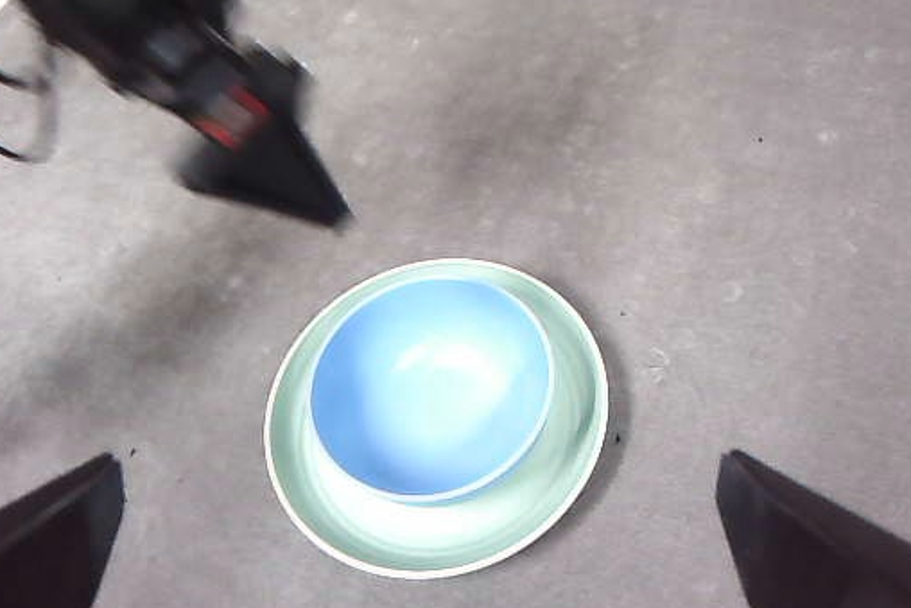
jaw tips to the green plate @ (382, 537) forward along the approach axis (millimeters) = 260
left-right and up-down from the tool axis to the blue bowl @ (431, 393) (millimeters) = 7 right and 167 down
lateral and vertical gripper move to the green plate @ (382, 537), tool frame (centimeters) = 2 left and 22 down
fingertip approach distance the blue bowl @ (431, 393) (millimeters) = 328
